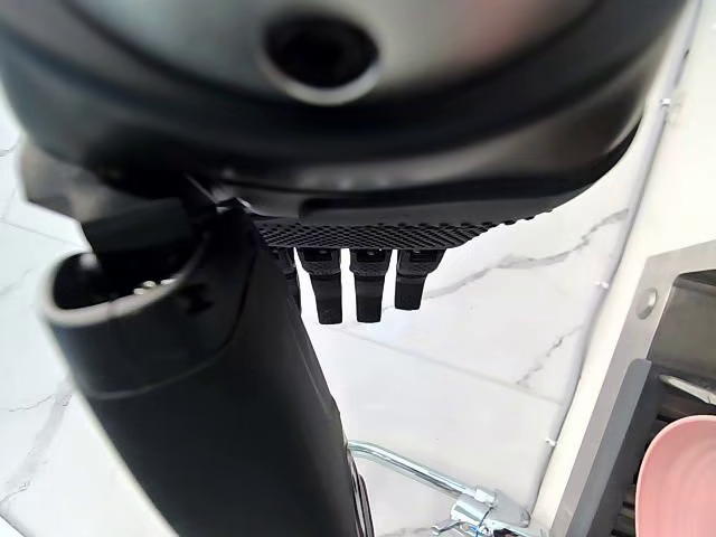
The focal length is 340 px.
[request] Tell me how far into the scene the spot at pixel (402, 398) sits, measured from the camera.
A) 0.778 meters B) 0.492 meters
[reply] B
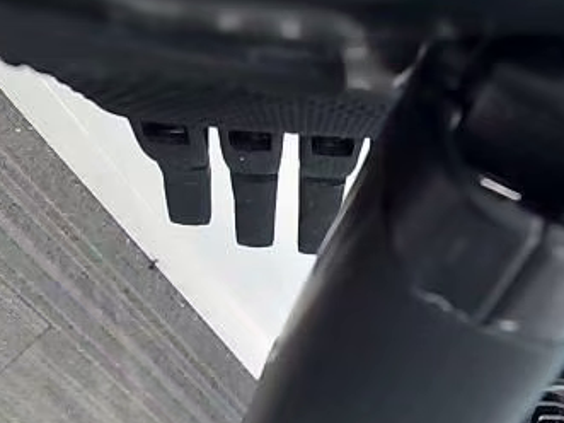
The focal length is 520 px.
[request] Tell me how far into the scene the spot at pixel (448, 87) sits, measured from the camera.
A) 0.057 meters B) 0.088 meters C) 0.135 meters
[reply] A
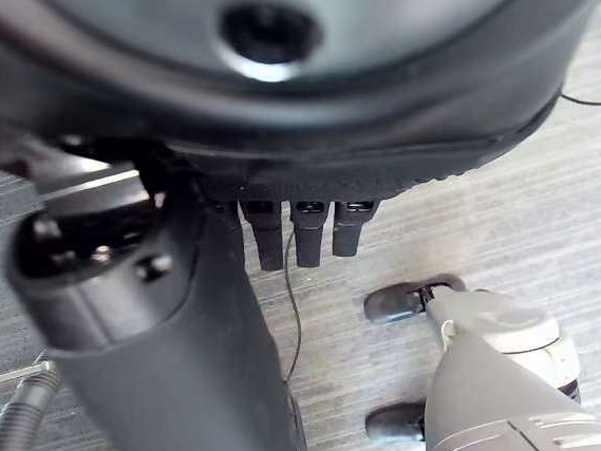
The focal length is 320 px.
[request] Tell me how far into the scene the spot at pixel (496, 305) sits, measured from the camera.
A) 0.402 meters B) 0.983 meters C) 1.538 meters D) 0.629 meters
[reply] A
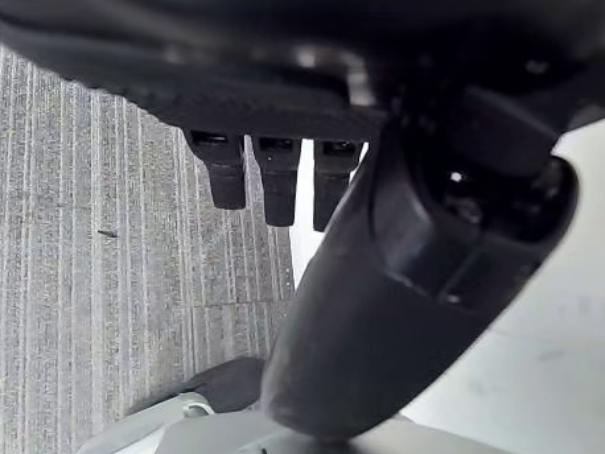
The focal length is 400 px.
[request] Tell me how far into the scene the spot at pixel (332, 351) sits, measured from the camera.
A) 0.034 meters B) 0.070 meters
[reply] B
